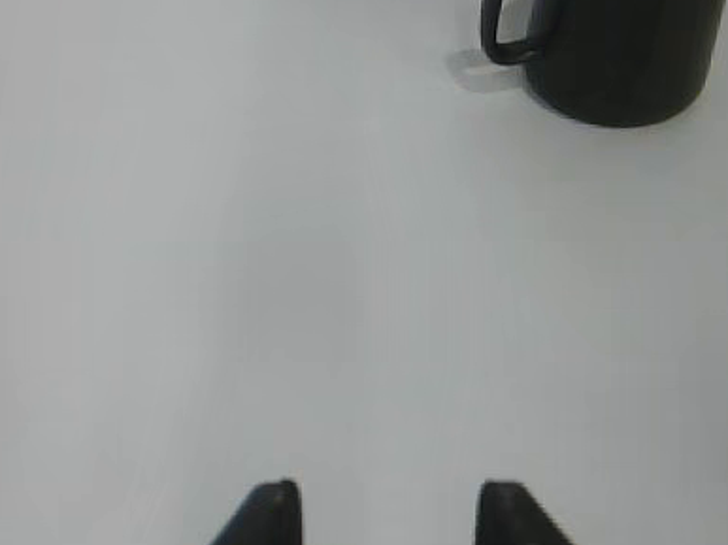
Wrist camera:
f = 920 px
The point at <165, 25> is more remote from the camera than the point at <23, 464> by 0.191 meters.
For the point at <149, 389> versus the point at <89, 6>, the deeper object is the point at <89, 6>.
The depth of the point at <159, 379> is 0.349 meters.
